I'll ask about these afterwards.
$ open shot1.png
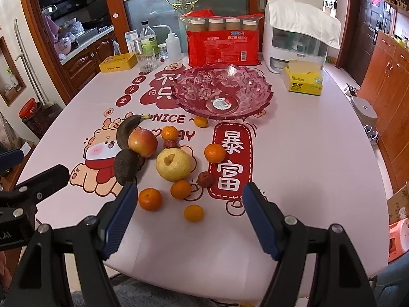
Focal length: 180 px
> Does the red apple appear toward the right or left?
Left
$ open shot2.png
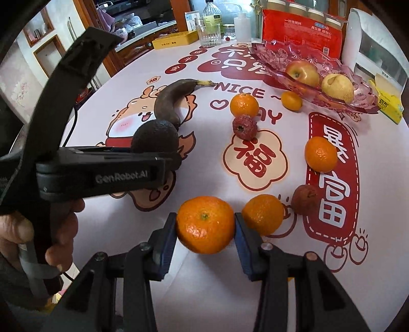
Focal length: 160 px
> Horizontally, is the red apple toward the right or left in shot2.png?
Right
